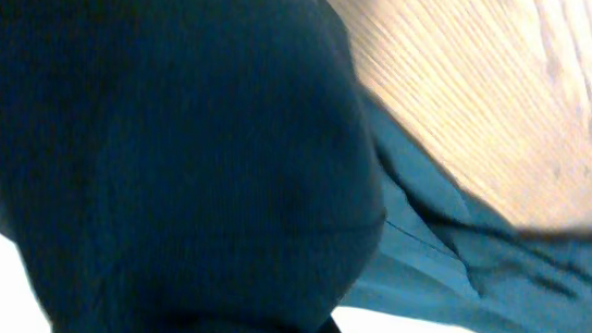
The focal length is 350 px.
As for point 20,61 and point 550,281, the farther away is point 550,281.
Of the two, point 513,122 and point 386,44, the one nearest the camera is point 386,44.
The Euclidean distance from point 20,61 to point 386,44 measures 14.3 centimeters.
